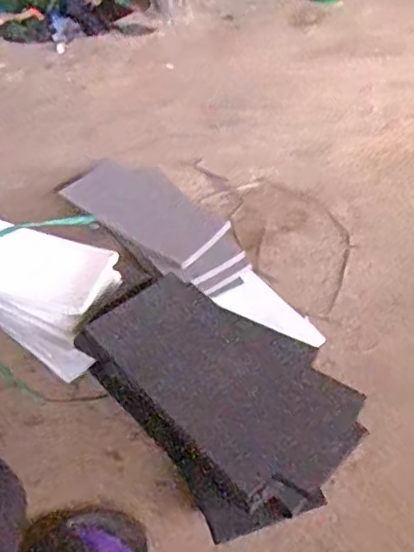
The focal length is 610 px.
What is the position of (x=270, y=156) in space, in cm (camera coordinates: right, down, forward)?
(12.1, -22.6, 116.0)

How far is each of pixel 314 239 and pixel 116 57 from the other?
68.5cm

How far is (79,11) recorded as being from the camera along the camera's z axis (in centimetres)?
145.6

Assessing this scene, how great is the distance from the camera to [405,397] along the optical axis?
819 mm

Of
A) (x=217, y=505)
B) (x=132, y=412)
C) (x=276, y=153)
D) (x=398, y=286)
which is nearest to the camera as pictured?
(x=217, y=505)

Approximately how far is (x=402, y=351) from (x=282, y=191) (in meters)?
0.384

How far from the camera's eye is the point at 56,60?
1.385m

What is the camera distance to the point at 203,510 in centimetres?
69.7

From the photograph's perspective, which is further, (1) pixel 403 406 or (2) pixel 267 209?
(2) pixel 267 209

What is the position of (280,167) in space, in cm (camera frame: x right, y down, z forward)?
(13.8, -20.3, 114.7)

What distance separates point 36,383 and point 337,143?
0.736 meters

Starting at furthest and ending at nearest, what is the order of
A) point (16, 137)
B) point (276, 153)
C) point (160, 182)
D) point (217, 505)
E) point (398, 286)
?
point (16, 137), point (276, 153), point (160, 182), point (398, 286), point (217, 505)

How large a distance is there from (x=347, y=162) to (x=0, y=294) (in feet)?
2.221

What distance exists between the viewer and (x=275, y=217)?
3.489ft

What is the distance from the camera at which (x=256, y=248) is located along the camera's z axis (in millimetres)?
993

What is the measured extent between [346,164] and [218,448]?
0.642 m

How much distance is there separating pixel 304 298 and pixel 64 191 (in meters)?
0.453

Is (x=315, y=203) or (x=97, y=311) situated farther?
(x=315, y=203)

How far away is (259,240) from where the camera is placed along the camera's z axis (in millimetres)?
1016

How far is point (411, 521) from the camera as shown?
0.709 metres

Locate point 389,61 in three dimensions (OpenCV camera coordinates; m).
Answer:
(0.410, -0.481, 1.366)

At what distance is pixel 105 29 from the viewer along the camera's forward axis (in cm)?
146.9

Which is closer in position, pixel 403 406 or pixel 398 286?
pixel 403 406
